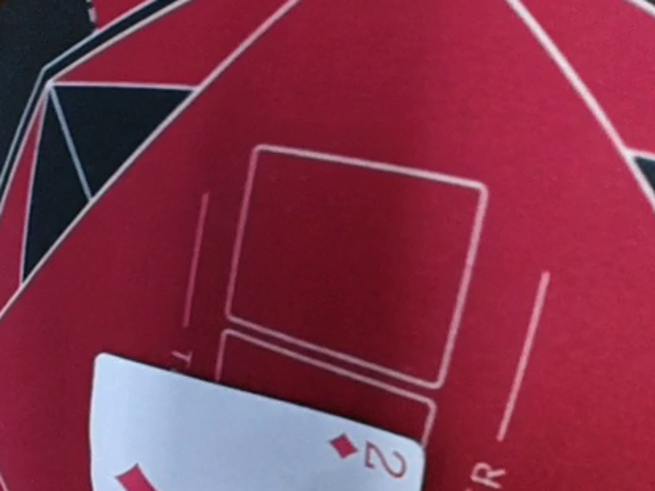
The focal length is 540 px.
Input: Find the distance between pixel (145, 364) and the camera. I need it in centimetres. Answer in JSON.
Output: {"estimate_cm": 11.8}
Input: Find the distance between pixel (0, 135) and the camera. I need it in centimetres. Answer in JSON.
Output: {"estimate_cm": 14.8}
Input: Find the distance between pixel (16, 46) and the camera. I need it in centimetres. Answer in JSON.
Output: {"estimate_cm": 14.6}
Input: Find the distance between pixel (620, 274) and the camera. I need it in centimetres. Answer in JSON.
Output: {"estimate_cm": 7.5}
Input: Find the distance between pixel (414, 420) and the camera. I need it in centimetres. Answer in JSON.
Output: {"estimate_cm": 9.0}
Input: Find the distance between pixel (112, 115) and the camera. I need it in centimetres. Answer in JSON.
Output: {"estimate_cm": 12.3}
